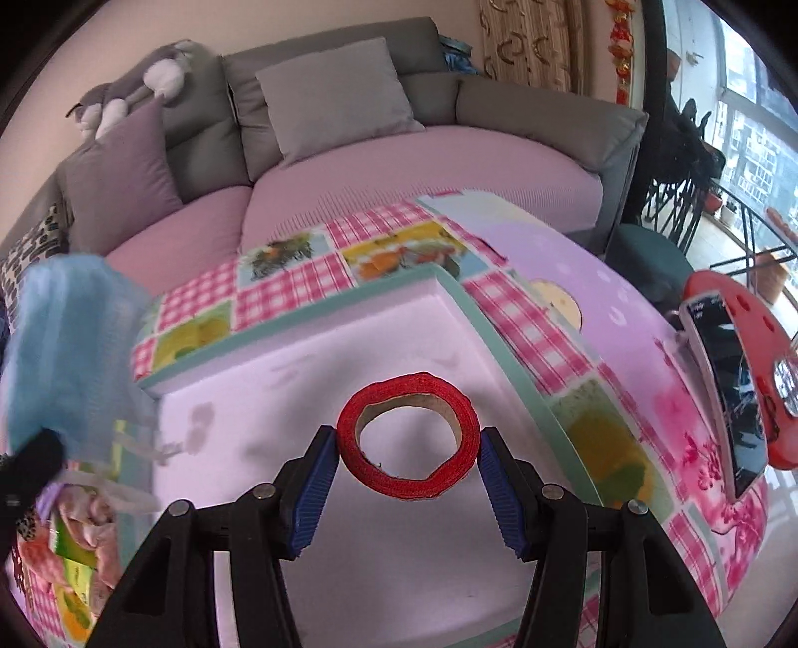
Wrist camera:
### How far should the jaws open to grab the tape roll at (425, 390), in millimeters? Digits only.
53

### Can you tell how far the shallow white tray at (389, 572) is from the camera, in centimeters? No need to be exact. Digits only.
13

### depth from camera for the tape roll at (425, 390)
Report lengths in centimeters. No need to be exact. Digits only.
12

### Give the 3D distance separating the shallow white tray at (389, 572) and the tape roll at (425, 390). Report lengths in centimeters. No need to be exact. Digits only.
10

